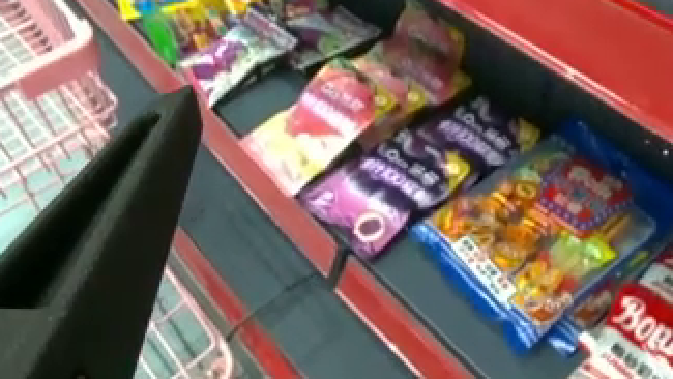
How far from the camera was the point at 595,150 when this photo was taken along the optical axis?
27.52 inches

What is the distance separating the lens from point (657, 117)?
0.251 meters

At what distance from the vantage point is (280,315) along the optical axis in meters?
1.126

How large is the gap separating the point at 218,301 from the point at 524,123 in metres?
0.619

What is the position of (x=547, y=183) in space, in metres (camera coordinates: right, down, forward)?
(0.216, -0.006, 0.676)

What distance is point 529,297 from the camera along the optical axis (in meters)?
0.602

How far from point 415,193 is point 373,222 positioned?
0.185ft

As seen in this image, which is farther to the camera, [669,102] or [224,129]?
[224,129]

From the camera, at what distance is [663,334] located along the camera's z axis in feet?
1.828

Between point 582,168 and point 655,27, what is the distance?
46.0 centimetres

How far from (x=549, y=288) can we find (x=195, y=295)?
0.779m

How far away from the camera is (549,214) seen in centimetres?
65.2

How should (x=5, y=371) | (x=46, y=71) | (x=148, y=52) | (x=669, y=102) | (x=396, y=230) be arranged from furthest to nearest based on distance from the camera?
(x=148, y=52), (x=396, y=230), (x=46, y=71), (x=669, y=102), (x=5, y=371)

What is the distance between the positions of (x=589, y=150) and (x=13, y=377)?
2.291 ft

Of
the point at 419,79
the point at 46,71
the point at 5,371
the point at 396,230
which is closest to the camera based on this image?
the point at 5,371

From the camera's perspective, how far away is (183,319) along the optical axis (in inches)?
48.63

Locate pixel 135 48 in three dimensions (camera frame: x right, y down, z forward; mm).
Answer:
(-279, -201, 993)

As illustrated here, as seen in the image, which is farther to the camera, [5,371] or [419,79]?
[419,79]

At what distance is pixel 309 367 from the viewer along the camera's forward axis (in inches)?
42.07

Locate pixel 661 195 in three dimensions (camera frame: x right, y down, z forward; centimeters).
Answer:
(32.6, 0.7, 65.5)

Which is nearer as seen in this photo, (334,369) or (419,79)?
(419,79)

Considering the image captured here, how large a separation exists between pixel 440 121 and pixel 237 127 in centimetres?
24.5

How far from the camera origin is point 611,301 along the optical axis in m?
0.608
